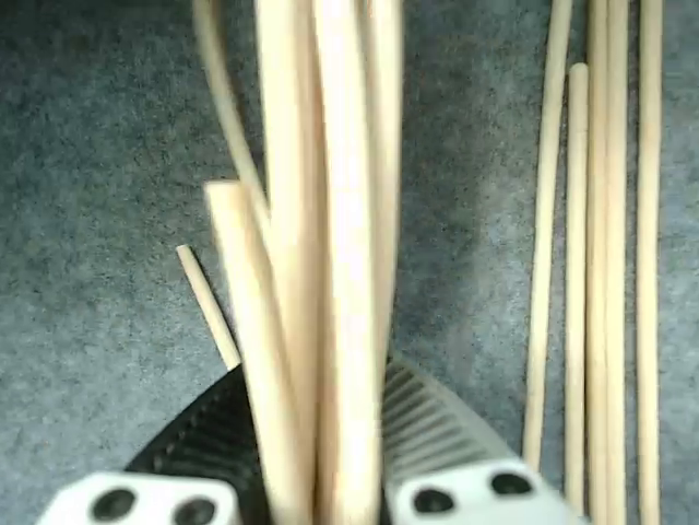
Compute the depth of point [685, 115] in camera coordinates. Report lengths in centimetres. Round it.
15
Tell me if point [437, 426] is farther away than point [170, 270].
No.
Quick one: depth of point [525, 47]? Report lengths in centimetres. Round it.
15
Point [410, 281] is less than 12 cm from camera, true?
No.
